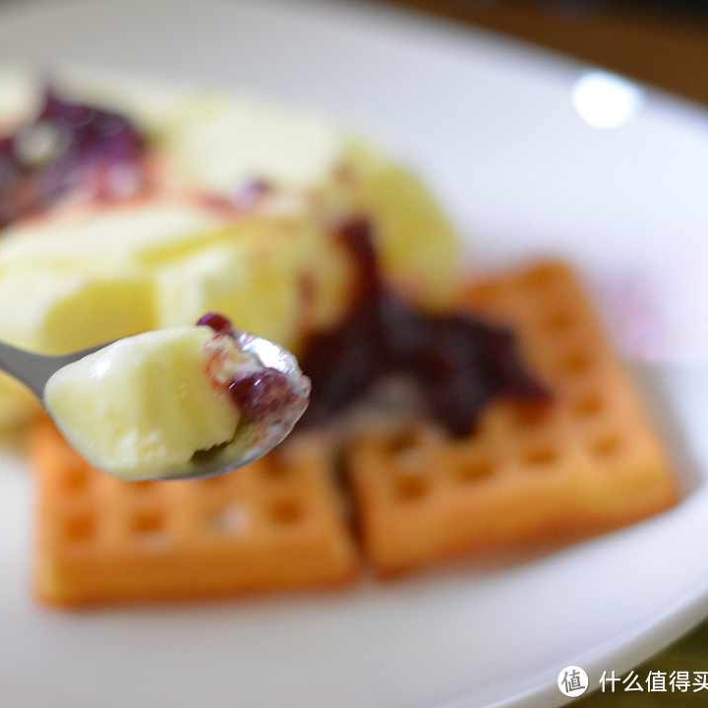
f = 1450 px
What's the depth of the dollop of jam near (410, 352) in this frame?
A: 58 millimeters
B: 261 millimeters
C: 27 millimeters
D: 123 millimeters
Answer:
B
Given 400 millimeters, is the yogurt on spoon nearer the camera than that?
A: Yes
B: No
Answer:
A
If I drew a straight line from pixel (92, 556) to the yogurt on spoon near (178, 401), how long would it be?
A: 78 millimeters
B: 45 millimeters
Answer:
B
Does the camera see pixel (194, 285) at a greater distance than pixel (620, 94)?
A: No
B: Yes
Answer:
A
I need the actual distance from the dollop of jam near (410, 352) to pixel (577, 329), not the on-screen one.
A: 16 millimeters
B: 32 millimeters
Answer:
B
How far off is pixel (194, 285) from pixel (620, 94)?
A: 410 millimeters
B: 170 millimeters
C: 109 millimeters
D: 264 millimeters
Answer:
C
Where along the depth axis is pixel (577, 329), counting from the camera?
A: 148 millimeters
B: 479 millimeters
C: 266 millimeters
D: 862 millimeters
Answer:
C
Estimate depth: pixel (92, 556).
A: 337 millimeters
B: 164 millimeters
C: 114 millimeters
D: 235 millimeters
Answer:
D
